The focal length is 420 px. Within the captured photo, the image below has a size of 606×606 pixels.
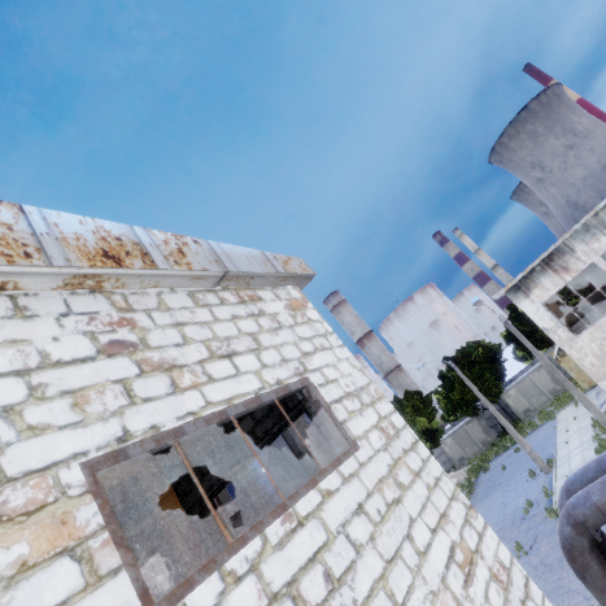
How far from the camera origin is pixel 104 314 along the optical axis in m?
3.91

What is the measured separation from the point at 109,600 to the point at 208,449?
5.47m

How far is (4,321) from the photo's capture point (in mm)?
3254

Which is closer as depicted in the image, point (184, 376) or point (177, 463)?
point (184, 376)

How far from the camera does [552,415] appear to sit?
35988 millimetres

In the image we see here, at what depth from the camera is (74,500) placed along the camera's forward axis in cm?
274

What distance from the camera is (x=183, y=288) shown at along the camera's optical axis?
4951 mm

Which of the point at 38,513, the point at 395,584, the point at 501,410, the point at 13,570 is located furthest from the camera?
the point at 501,410

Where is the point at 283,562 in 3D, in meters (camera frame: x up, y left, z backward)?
(-1.97, 0.14, -3.35)

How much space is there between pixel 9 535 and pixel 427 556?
376cm

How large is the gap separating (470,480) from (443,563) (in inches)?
1563

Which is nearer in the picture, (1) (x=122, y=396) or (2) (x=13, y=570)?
(2) (x=13, y=570)

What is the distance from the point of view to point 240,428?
24.4 feet

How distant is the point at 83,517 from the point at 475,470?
4373cm

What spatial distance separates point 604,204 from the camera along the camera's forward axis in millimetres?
21975

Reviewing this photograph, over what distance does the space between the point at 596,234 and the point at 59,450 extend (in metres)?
27.4

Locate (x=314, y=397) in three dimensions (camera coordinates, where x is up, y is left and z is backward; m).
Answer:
(-1.15, -0.15, -5.20)

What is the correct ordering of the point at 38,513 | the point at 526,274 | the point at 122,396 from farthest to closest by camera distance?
the point at 526,274, the point at 122,396, the point at 38,513

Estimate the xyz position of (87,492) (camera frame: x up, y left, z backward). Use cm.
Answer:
(-119, 136, -281)

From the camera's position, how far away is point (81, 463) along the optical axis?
2933 mm

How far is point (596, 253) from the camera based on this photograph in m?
22.7

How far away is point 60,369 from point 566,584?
20.2 m

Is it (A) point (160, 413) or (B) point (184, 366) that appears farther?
(B) point (184, 366)
